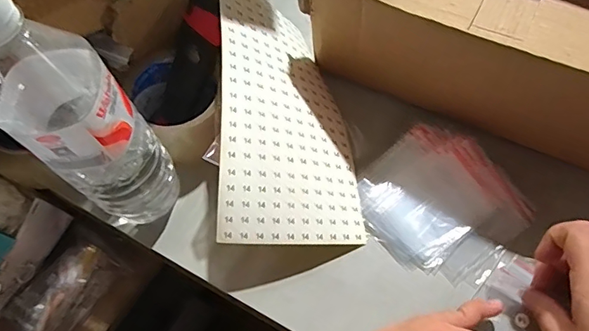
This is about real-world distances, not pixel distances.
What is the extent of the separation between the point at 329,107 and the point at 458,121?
0.388 ft

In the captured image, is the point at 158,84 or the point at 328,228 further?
the point at 158,84

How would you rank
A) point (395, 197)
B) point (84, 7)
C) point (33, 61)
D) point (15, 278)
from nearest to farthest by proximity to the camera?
1. point (33, 61)
2. point (84, 7)
3. point (395, 197)
4. point (15, 278)

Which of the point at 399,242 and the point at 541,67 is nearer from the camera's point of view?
the point at 541,67

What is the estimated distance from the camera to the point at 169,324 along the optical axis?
2.435 ft

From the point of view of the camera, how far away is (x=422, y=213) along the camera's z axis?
37.8 centimetres

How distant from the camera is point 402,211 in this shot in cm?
38.0

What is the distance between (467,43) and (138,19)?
0.262 meters

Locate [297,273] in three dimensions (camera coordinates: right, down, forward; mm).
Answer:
(3, 88, 374)

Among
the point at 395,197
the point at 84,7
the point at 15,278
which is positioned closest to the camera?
the point at 84,7

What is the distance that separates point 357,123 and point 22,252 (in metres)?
0.323

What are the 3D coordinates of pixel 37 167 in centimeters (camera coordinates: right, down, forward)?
(-22.1, 0.2, 41.6)

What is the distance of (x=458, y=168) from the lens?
1.251 feet

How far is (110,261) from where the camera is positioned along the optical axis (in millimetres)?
455

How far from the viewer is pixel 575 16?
46.5cm

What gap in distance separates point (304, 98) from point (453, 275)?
193 mm

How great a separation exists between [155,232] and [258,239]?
104 millimetres

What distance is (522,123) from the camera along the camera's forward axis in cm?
37.0

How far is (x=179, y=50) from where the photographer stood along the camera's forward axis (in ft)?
1.367

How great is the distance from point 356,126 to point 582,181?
7.91 inches

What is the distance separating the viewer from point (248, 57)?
38.3cm

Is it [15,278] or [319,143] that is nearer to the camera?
[319,143]

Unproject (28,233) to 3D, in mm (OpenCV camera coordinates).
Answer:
(-235, 60, 426)
